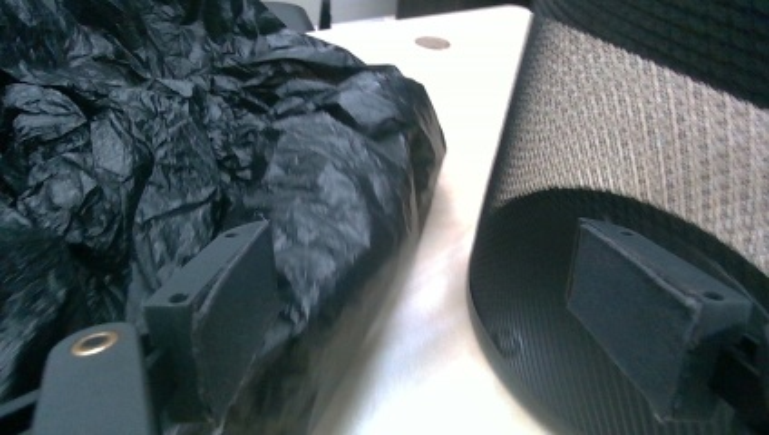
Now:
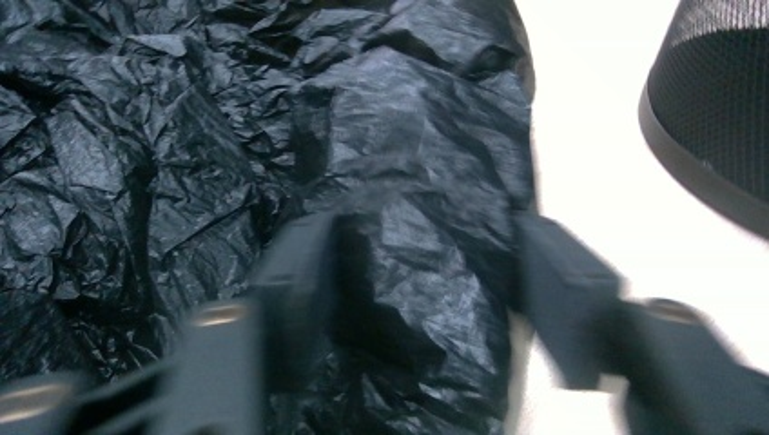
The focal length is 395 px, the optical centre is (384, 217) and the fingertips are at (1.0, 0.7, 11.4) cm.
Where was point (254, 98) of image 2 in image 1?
[233, 131]
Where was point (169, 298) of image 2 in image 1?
[141, 249]
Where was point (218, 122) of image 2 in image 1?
[203, 143]
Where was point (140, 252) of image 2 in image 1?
[130, 219]
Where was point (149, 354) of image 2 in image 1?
[116, 295]
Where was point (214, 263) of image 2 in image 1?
[177, 233]
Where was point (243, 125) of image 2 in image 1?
[222, 148]
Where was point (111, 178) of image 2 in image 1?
[124, 167]
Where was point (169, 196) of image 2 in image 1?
[156, 184]
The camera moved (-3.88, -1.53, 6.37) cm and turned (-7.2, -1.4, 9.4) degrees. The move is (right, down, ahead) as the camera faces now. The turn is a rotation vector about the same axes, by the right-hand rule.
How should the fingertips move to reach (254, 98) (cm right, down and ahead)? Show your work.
Same point in image 1: (233, 131)
Lens distortion: small
Without the rotation = (233, 131) rotated by (7.2, 1.4, -9.4) degrees = (223, 105)
Shift in x = 223 - 254 = -31 px
Pixels from centre = 223 - 384 = -161 px
Depth = (focal length · move right - pixels from centre · move ahead) / shift = (395 · (-3.88) - (-161) · 6.37) / (-31) = (-1532.6 - (-1025.57)) / (-31) = -507.03 / (-31) = 16.4 cm
Right of the camera = (x - centre x) · depth / focal length = (254 - 384) · 16.4 / 395 = -5.4 cm
Down from the camera = (y - centre y) · depth / focal length = (98 - 217) · 16.4 / 395 = -4.9 cm
Offset = (right, down, depth) - fingertips = (-5.4, -4.9, 16.4) - (1.0, 0.7, 11.4) = (-6.4, -5.6, 5.0) cm
Would the fingertips close on that exact spot? no
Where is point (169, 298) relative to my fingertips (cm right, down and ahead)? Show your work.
Same point in image 1: (141, 249)
Lens distortion: small
Without the rotation = (141, 249) rotated by (7.2, 1.4, -9.4) degrees = (160, 237)
Shift in y = 237 - 298 = -61 px
Pixels from centre = 237 - 217 = 20 px
Depth = (focal length · move down - pixels from centre · move ahead) / shift = (395 · (-1.53) - 20 · 6.37) / (-61) = (-604.35 - 127.4) / (-61) = -731.75 / (-61) = 12.0 cm
Right of the camera = (x - centre x) · depth / focal length = (169 - 384) · 12.0 / 395 = -6.5 cm
Down from the camera = (y - centre y) · depth / focal length = (298 - 217) · 12.0 / 395 = 2.5 cm
Offset = (right, down, depth) - fingertips = (-6.5, 2.5, 12.0) - (1.0, 0.7, 11.4) = (-7.5, 1.8, 0.6) cm
Would the fingertips close on that exact spot? no
